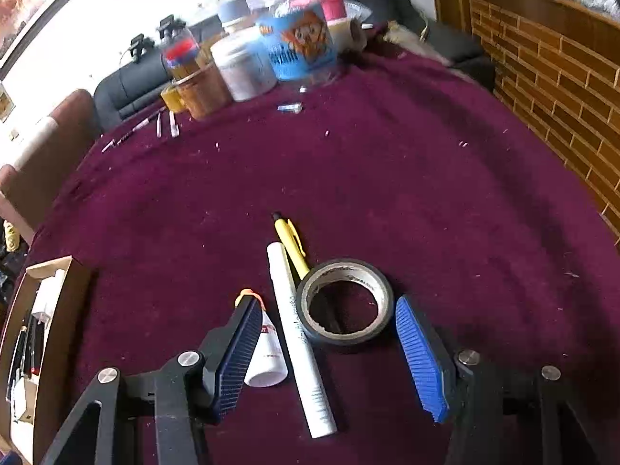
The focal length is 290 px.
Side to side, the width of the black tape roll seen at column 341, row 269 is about 5.6 centimetres.
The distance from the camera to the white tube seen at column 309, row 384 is 14.8 centimetres.
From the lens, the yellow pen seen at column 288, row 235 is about 22.4 centimetres away.
